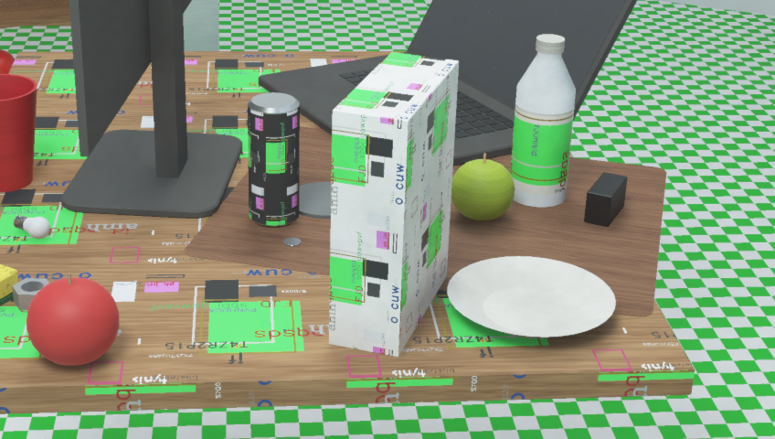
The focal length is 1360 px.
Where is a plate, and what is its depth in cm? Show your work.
Pixel: (531, 296)
Opposite edges: (448, 291), (614, 304)
Apparent size = sqrt((614 - 448)**2 + (304 - 291)**2) = 167 px
Real size ~ 15.5 cm
Depth = focal length * real size / apparent size = 1360 * 15.5 / 167 = 126.2 cm
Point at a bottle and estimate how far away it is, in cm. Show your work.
Pixel: (543, 127)
Opposite edges: (536, 206), (550, 34)
Apparent size = sqrt((550 - 536)**2 + (206 - 34)**2) = 173 px
Real size ~ 18.9 cm
Depth = focal length * real size / apparent size = 1360 * 18.9 / 173 = 148.6 cm
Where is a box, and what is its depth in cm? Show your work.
Pixel: (390, 200)
Opposite edges: (380, 353), (397, 53)
Apparent size = sqrt((397 - 380)**2 + (353 - 53)**2) = 300 px
Real size ~ 27.4 cm
Depth = focal length * real size / apparent size = 1360 * 27.4 / 300 = 124.2 cm
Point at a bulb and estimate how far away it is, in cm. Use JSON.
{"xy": [33, 226], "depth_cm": 137.2}
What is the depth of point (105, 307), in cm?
114.7
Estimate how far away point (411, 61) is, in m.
1.24
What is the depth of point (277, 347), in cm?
120.6
